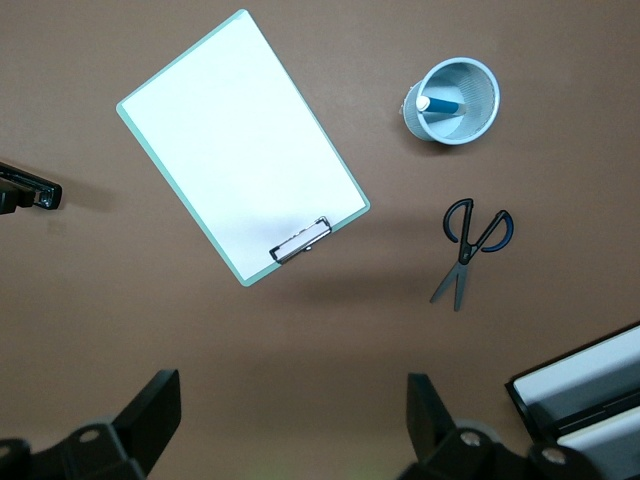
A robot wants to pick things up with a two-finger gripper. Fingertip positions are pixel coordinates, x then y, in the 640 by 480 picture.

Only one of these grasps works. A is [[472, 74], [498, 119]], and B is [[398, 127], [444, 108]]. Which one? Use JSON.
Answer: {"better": "B", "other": "finger_hits_object"}

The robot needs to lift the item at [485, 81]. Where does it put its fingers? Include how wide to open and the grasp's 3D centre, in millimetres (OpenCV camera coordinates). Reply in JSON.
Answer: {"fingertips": [[398, 126], [442, 97]], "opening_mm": 57, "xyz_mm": [109, -144, 427]}

